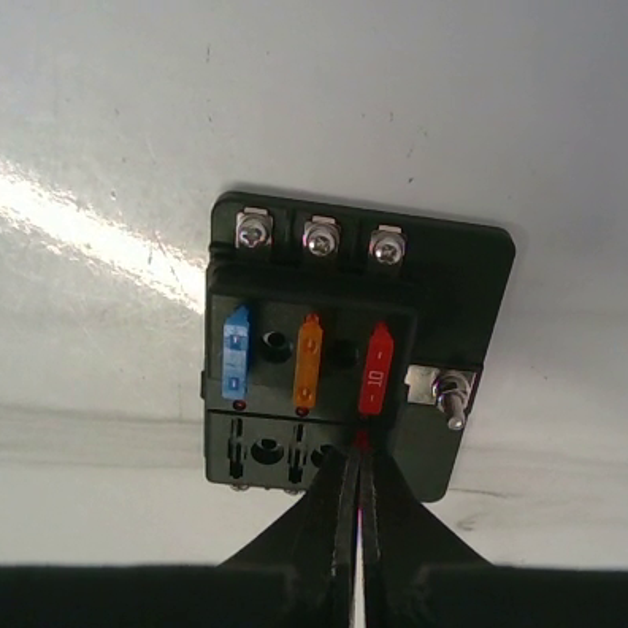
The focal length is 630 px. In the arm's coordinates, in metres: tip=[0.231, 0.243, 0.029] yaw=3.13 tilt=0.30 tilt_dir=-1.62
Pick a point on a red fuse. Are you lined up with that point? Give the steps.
Red fuse: pixel (382, 344)
Spot straight below the gripper: (348, 436)
Offset right in the image ≈ 0.009 m
Offset up in the image ≈ 0.029 m
Image right, in the arm's axes = (cos(yaw), sin(yaw)) = (cos(3.13), sin(3.13)) = (-1.000, 0.012)
Image up, in the arm's axes = (-sin(yaw), cos(yaw)) = (-0.012, -1.000)
Move = offset right × image right + offset up × image up = 0.009 × (-1.000, 0.012) + 0.029 × (-0.012, -1.000) = (-0.009, -0.029) m
Goal = tip + move = (0.231, 0.243) + (-0.009, -0.029) = (0.222, 0.214) m
Length of the move = √((-0.009)² + (-0.029)²) = 0.030 m
Lined up (within 0.02 m)? 0.030 ≥ 0.02, so no
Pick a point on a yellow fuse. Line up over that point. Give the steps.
Yellow fuse: pixel (311, 333)
Spot straight below the gripper: (348, 436)
Offset right in the image ≈ -0.007 m
Offset up in the image ≈ 0.032 m
Image right, in the arm's axes = (cos(yaw), sin(yaw)) = (cos(3.13), sin(3.13)) = (-1.000, 0.012)
Image up, in the arm's axes = (-sin(yaw), cos(yaw)) = (-0.012, -1.000)
Move = offset right × image right + offset up × image up = -0.007 × (-1.000, 0.012) + 0.032 × (-0.012, -1.000) = (0.007, -0.032) m
Goal = tip + move = (0.231, 0.243) + (0.007, -0.032) = (0.238, 0.211) m
Length of the move = √(0.007² + (-0.032)²) = 0.033 m
Already lined up (within 0.02 m)? 0.033 ≥ 0.02, so no
